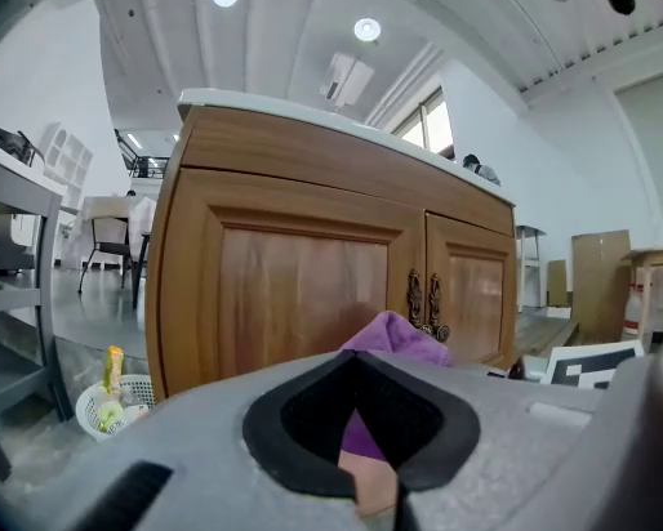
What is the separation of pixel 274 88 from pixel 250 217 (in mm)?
6263

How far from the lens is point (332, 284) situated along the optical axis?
196 mm

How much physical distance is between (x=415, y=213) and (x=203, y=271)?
23.5 cm

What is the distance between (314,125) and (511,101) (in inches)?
118.52

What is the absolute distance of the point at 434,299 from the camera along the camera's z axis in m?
0.223

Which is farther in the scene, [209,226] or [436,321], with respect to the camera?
[436,321]

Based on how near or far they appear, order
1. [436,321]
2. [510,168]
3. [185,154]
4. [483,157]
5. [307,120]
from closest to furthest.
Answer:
[185,154] → [307,120] → [436,321] → [510,168] → [483,157]

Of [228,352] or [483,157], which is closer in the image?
[228,352]

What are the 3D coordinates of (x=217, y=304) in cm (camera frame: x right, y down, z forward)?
(-10.2, 3.5, 16.4)

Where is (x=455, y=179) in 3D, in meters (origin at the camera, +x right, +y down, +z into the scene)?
(0.193, -0.136, 0.253)

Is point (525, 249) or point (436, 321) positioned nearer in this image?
point (436, 321)

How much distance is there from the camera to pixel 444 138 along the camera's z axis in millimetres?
3040

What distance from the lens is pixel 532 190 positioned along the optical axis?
1.471 metres

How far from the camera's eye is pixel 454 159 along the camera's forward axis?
2776mm

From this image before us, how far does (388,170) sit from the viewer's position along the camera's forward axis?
21.2 centimetres

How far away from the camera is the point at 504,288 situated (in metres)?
0.291

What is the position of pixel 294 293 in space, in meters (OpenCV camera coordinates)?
(-0.035, 0.026, 0.185)

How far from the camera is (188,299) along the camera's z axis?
0.152 meters

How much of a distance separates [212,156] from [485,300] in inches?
16.86

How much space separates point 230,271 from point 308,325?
8.9cm

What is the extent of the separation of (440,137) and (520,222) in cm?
261.2

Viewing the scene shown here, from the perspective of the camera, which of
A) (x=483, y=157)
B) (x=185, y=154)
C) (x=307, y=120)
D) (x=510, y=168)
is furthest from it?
(x=483, y=157)

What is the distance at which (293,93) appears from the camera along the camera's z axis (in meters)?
4.234
